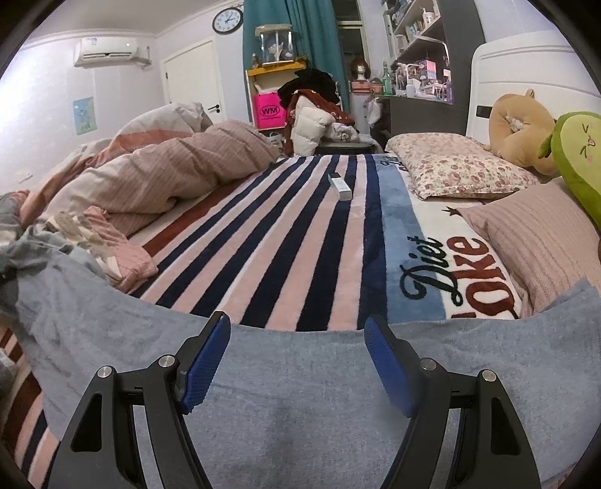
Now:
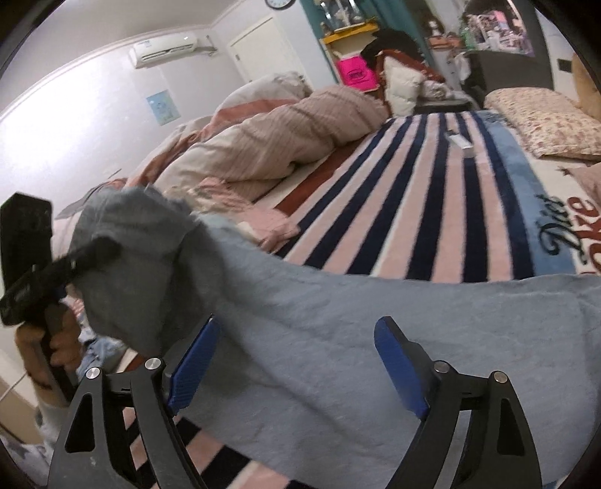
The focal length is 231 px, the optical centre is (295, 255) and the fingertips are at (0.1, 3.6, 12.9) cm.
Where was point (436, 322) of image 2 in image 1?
[256, 372]
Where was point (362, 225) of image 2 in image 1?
[214, 268]
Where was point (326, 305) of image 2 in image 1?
[153, 341]
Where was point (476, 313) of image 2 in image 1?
[304, 363]
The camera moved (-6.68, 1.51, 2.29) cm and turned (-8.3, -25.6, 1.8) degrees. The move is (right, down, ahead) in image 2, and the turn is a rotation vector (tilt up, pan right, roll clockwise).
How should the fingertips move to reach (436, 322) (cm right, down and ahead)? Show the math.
Match in image 1: (256, 372)
Lens distortion: too large to triangulate
Depth by eye ~ 15.8 cm
Right of the camera ~ 11.6 cm
Down from the camera ~ 5.6 cm
From the fingertips = (right, down, depth) - fingertips = (11.6, 5.6, 15.8) - (0.1, 3.6, 12.9) = (11.5, 2.0, 2.9) cm
Between the fingers? no
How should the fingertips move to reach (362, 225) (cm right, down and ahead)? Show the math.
Match in image 1: (214, 268)
Lens distortion: too large to triangulate
Depth by eye ~ 34.0 cm
Right of the camera ~ 10.2 cm
Down from the camera ~ -4.5 cm
From the fingertips = (right, down, depth) - fingertips = (10.2, -4.5, 34.0) - (0.1, 3.6, 12.9) = (10.1, -8.1, 21.1) cm
Between the fingers? no
